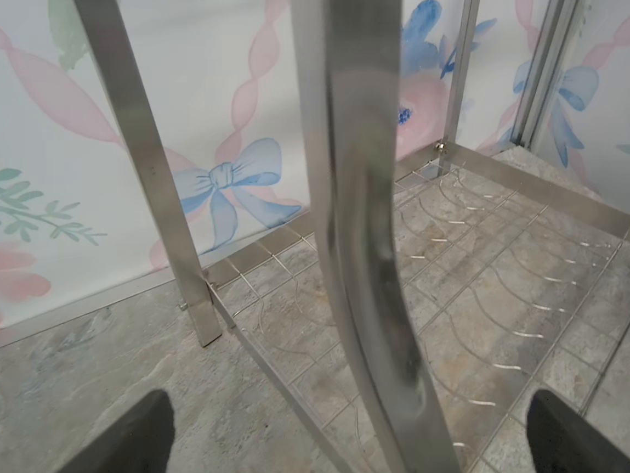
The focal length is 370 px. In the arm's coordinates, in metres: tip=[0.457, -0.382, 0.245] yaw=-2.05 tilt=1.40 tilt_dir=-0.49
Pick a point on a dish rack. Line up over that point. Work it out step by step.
Dish rack: at (338, 315)
Where the gripper would land: (351, 410)
Offset right in the image ≈ -0.003 m
Offset up in the image ≈ 0.010 m
Image right, in the arm's axes = (cos(yaw), sin(yaw)) = (cos(-2.05), sin(-2.05)) = (-0.461, -0.887)
Image up, in the arm's axes = (-sin(yaw), cos(yaw)) = (0.887, -0.461)
Move = offset right · image right + offset up · image up = -0.003 · (-0.461, -0.887) + 0.010 · (0.887, -0.461) = (0.010, -0.002) m
Target = tip + move = (0.457, -0.382) + (0.010, -0.002) = (0.467, -0.384) m
Distance to move = √(0.010² + (-0.002)²) = 0.010 m
Already lined up (within 0.02 m)? 0.010 < 0.02, so yes
